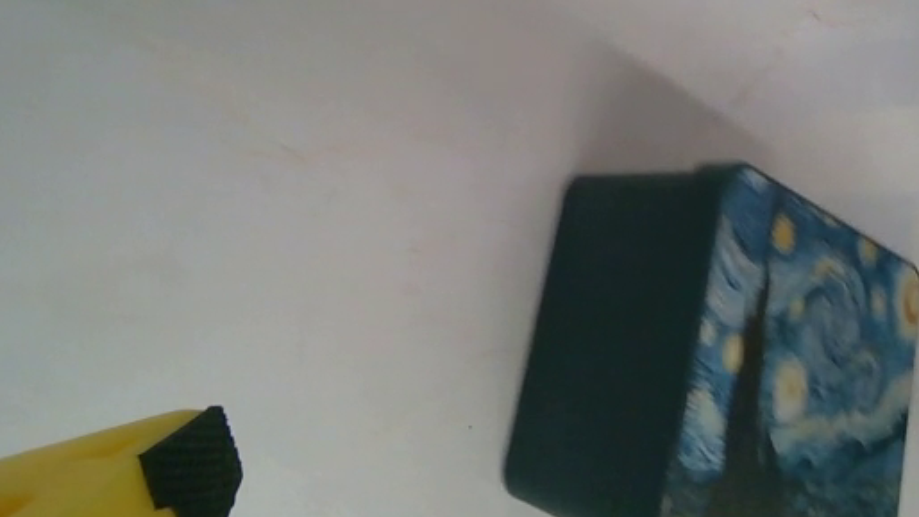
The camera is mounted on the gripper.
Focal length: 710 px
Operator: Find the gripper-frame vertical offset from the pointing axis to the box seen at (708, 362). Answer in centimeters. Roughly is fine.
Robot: down 7 cm
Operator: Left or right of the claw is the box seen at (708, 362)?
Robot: right
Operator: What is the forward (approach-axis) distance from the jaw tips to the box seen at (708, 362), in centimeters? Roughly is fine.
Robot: 10 cm
